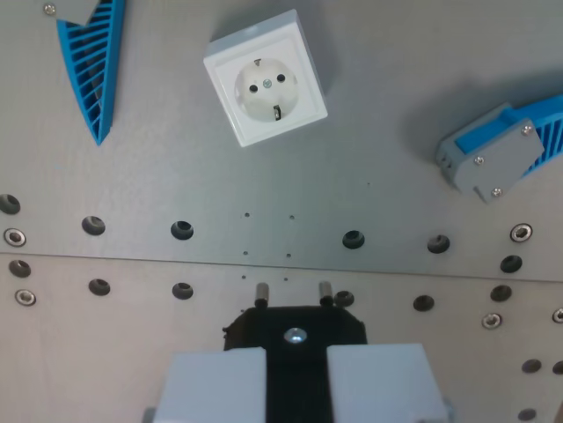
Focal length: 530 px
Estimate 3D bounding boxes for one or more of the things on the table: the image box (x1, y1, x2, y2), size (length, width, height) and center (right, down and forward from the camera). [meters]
white power socket: [204, 10, 327, 146], [0.063, 0.061, 0.052], [-0.009, -0.089, 0.351] m

